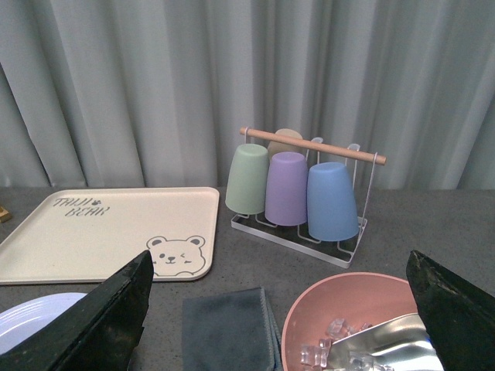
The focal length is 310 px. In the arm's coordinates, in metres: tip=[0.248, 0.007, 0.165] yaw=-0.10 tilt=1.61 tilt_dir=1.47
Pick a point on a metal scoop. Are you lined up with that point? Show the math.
Metal scoop: pixel (364, 334)
Where the gripper would land if it went straight down: below the picture
Offset right in the picture ≈ 0.110 m
Offset up in the picture ≈ 0.137 m
Picture right, in the arm's axes = (cos(yaw), sin(yaw)) = (cos(-0.10), sin(-0.10)) = (0.995, -0.100)
Picture up, in the arm's axes = (-sin(yaw), cos(yaw)) = (0.100, 0.995)
Move = offset right × picture right + offset up × picture up = 0.110 × (0.995, -0.100) + 0.137 × (0.100, 0.995) = (0.123, 0.125) m
New position = tip + move = (0.248, 0.007) + (0.123, 0.125) = (0.371, 0.132) m
Distance to move = √(0.123² + 0.125²) = 0.175 m
Lined up (within 0.02 m)? 0.175 ≥ 0.02, so no
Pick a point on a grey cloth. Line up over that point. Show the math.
Grey cloth: pixel (228, 331)
Where the gripper would land if it went straight down: below the picture
Offset right in the picture ≈ -0.042 m
Offset up in the picture ≈ 0.185 m
Picture right, in the arm's axes = (cos(yaw), sin(yaw)) = (cos(-0.10), sin(-0.10)) = (0.995, -0.100)
Picture up, in the arm's axes = (-sin(yaw), cos(yaw)) = (0.100, 0.995)
Move = offset right × picture right + offset up × picture up = -0.042 × (0.995, -0.100) + 0.185 × (0.100, 0.995) = (-0.023, 0.188) m
New position = tip + move = (0.248, 0.007) + (-0.023, 0.188) = (0.225, 0.195) m
Distance to move = √((-0.023)² + 0.188²) = 0.189 m
Lined up to begin with (within 0.02 m)? 0.189 ≥ 0.02, so no
